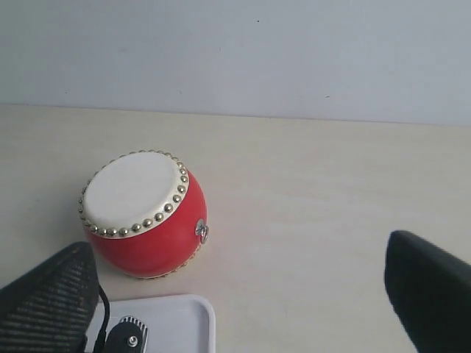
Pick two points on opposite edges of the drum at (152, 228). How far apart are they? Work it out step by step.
Actual span ≈ 14.7 cm
Endpoints: (117, 158), (173, 270)
Span in pixels = √((173 - 117)² + (270 - 158)²) = 125 px
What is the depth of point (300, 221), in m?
0.46
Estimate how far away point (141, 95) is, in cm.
67.4
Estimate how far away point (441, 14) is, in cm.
43.4
